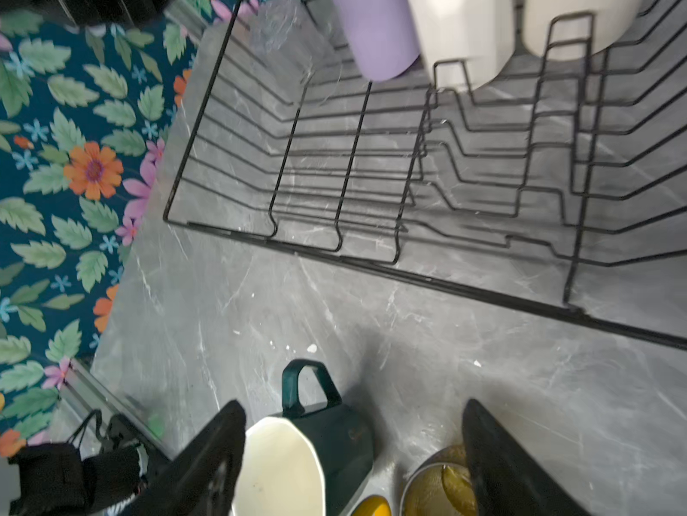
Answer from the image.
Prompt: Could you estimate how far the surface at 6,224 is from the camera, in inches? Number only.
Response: 19.5

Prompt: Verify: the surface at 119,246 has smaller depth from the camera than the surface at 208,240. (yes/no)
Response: no

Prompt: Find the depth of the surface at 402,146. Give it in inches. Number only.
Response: 12.9

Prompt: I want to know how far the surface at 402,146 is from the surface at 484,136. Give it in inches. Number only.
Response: 3.4

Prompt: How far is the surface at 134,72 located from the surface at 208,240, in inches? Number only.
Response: 16.1

